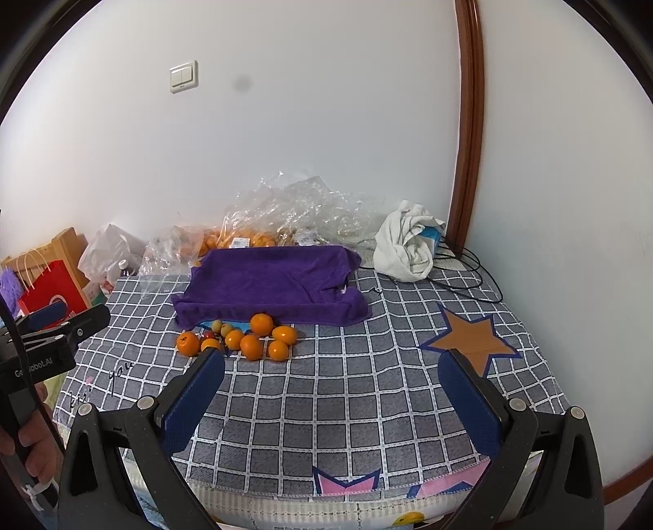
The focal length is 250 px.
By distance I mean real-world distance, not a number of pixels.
Euclidean distance point 327,263 to point 143,168 ... 65.4 centimetres.
point 330,118 camera range ... 56.5 centimetres.
point 143,168 depth ... 56.8 centimetres.
point 219,318 z distance from camera ... 42.9 centimetres.
camera depth of point 402,423 ... 27.7 centimetres.
estimated depth of point 158,108 ... 47.2 centimetres.
point 327,263 z distance from camera ... 56.9 centimetres.
